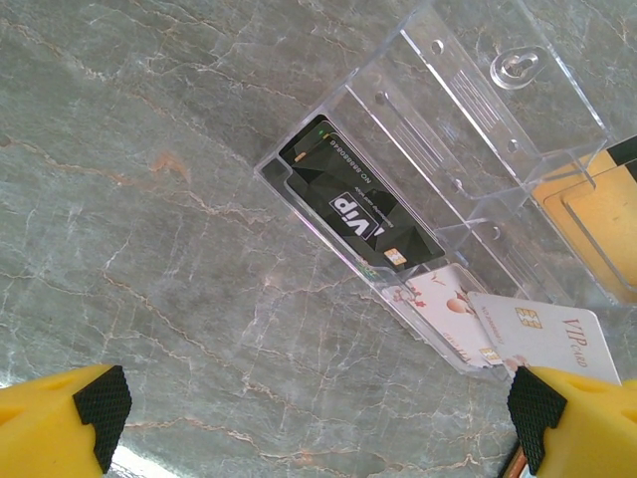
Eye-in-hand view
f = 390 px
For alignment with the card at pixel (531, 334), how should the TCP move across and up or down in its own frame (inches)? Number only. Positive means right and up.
(+4.0, -2.0)

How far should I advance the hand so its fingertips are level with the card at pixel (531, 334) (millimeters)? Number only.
81

